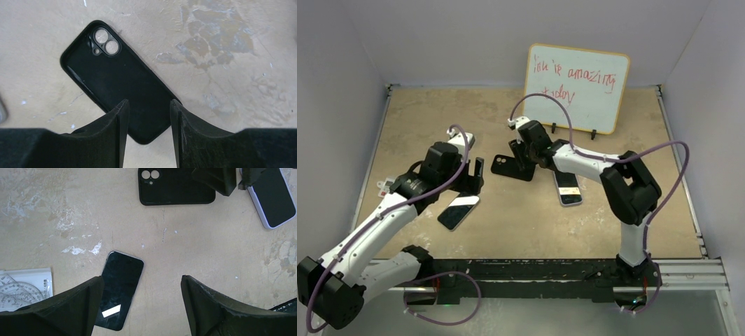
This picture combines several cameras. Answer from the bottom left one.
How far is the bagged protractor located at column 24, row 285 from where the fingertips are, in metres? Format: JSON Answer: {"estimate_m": 0.247}
